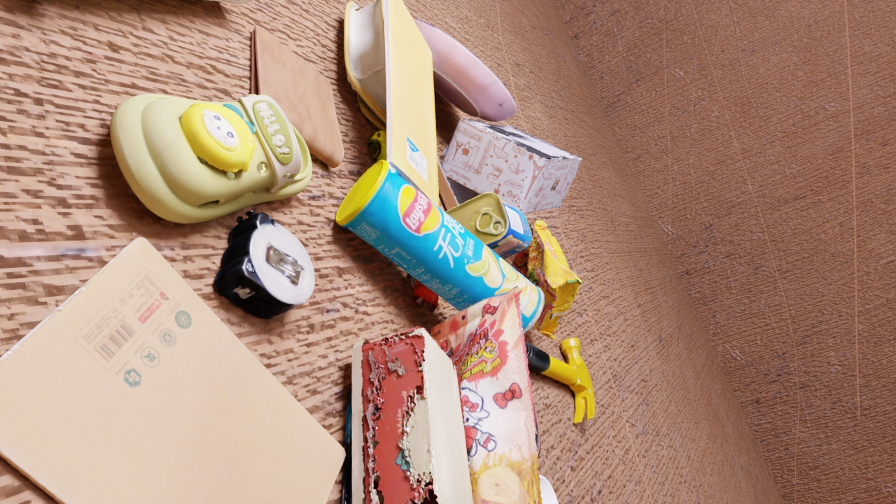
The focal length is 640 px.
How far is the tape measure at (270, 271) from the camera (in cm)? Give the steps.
Opposite edges: (227, 239), (312, 294)
Real span across the view: about 7.3 cm
Apparent span = sqrt((312 - 227)^2 + (294 - 239)^2) = 101 px
Distance = focal length * real span / apparent span = 640 * 7.3 / 101 = 46.3 cm
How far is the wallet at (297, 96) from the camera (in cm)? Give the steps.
Opposite edges: (256, 26), (337, 166)
Real span across the view: about 15.2 cm
Apparent span = sqrt((337 - 256)^2 + (166 - 26)^2) = 162 px
Distance = focal length * real span / apparent span = 640 * 15.2 / 162 = 60.0 cm
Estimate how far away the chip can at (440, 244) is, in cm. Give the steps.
Opposite edges: (352, 186), (536, 320)
Real span across the view: about 21.9 cm
Apparent span = sqrt((536 - 352)^2 + (320 - 186)^2) = 228 px
Distance = focal length * real span / apparent span = 640 * 21.9 / 228 = 61.5 cm
